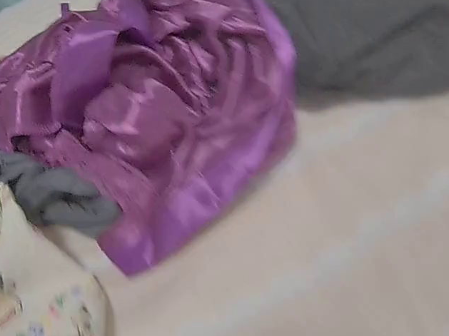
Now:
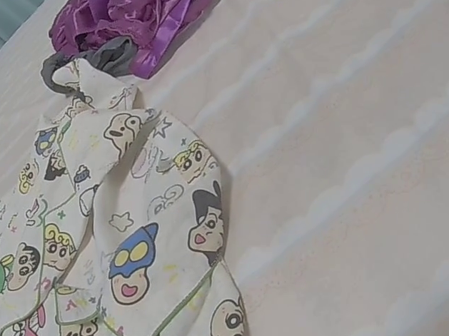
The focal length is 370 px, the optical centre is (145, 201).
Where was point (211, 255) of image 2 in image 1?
out of view
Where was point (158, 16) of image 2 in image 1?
[181, 169]
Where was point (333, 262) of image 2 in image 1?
out of view
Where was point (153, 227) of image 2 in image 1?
out of view
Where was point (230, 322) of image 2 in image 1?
out of view
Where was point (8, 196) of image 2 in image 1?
out of view
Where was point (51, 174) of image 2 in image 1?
out of view
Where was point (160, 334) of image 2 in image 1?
out of view
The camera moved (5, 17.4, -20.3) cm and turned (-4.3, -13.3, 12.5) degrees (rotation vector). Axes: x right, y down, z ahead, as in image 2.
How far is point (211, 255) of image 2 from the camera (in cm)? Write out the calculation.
In image 1: out of view, so can't triangulate
Depth by eye: about 23.7 cm
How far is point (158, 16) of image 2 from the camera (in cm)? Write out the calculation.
In image 1: (181, 169)
Lens distortion: too large to triangulate
Depth by eye: about 40.7 cm
